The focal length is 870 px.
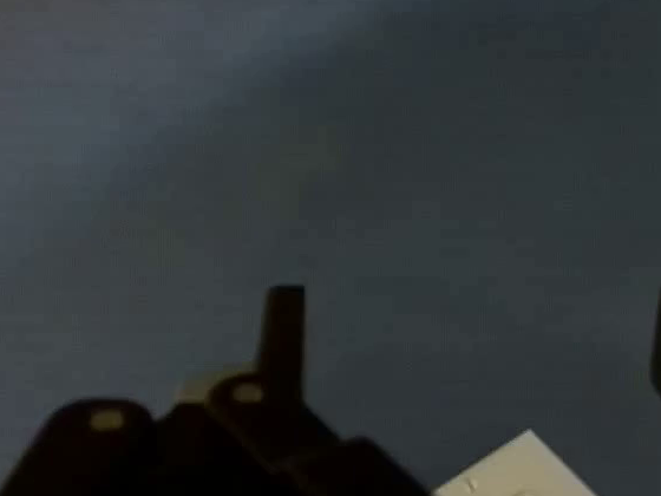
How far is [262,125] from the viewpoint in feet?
1.876

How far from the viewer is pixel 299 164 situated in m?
0.527

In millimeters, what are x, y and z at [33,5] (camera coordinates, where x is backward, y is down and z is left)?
(-857, -242, 296)

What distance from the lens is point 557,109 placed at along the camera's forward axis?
0.499m

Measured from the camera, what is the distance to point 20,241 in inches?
21.58

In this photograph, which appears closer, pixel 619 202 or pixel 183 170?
pixel 619 202

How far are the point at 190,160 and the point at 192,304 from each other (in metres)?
0.138

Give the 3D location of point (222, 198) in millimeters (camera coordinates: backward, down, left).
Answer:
(-523, -30, 66)

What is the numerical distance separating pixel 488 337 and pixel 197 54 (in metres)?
0.385

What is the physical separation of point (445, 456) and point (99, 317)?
215mm

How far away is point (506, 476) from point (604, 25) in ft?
1.095

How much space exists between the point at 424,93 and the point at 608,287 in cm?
20.4

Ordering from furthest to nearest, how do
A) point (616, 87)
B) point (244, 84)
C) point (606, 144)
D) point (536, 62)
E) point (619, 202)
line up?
point (244, 84) → point (536, 62) → point (616, 87) → point (606, 144) → point (619, 202)

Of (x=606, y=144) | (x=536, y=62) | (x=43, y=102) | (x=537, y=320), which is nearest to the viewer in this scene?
(x=537, y=320)

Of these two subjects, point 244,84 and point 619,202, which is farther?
point 244,84

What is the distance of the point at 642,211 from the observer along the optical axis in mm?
422

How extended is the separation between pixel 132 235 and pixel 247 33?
23.3 centimetres

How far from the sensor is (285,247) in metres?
0.474

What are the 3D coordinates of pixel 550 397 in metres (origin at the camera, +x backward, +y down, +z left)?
(-0.358, 0.061, -0.090)

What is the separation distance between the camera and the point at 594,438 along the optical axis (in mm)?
338

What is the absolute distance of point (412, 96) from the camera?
0.550 metres

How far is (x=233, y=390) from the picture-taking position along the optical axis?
0.396ft

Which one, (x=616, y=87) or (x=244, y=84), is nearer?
(x=616, y=87)
